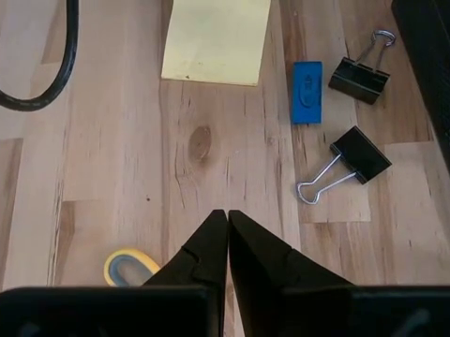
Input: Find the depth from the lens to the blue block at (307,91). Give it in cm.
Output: Looks like 21.0 centimetres.
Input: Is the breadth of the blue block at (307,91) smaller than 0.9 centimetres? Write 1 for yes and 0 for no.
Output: 0
